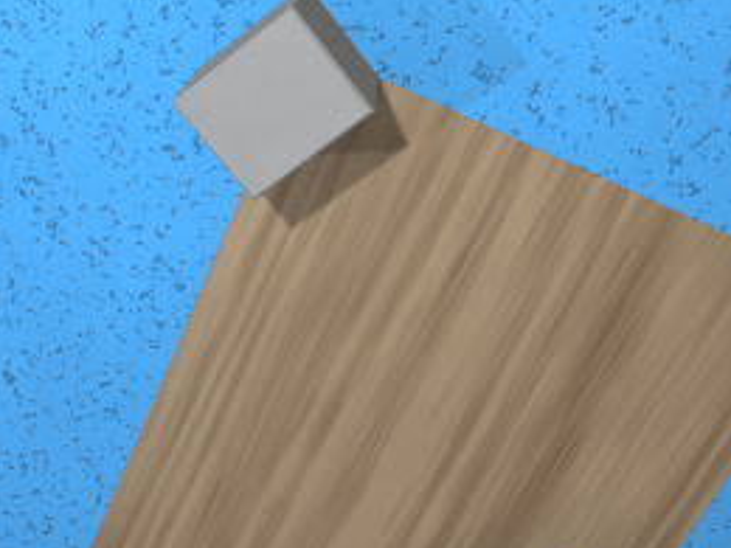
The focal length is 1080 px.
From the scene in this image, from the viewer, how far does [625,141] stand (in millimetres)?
410

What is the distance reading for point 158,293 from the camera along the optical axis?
0.442 metres

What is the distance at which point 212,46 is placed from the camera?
0.401 m

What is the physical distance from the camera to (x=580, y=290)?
434 mm

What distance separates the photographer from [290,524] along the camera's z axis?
1.588ft

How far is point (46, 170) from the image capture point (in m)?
0.422

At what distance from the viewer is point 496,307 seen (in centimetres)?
43.9
